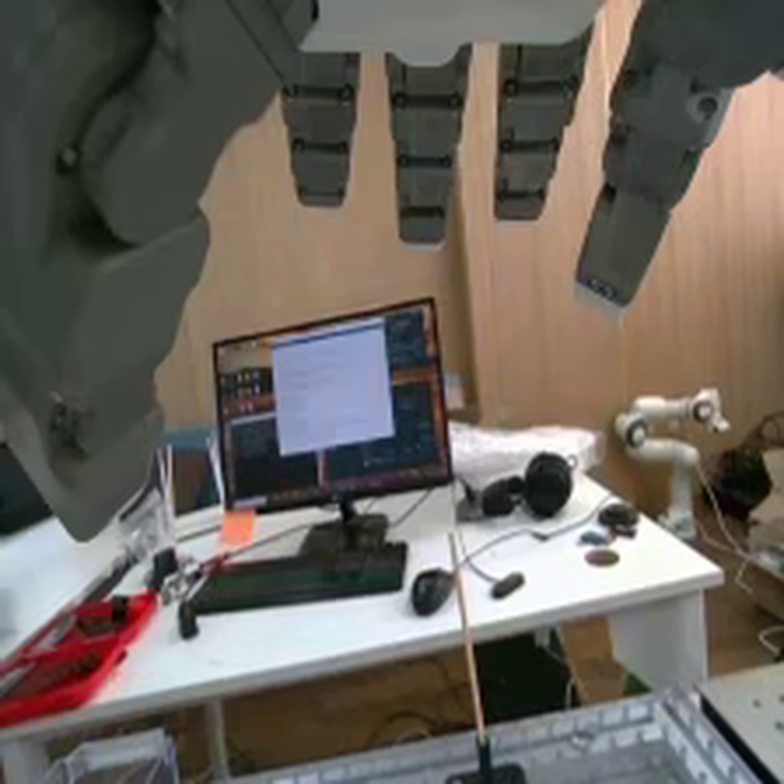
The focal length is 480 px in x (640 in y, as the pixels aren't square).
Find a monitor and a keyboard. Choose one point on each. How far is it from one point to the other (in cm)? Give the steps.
Monitor: pixel (348, 411), depth ≈ 110.5 cm
Keyboard: pixel (362, 572), depth ≈ 93.4 cm
Difference in the image plane ≈ 23.5 cm
Depth difference = 110.5 − 93.4 = 17.1 cm
Total distance = √(difference in the image plane² + depth difference²) = √(23.5² + 17.1²) = 29.1 cm
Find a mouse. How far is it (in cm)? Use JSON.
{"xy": [432, 589], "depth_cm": 80.2}
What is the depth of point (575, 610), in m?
0.752
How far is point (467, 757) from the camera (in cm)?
44.1
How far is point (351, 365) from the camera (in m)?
1.108
